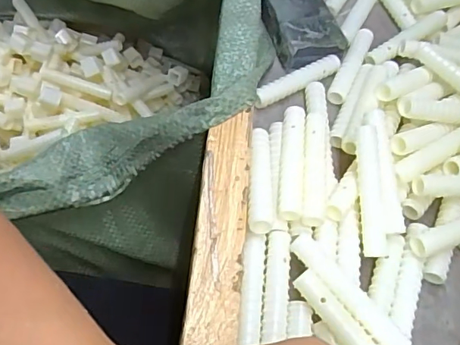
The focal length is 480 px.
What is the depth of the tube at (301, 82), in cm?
35.8
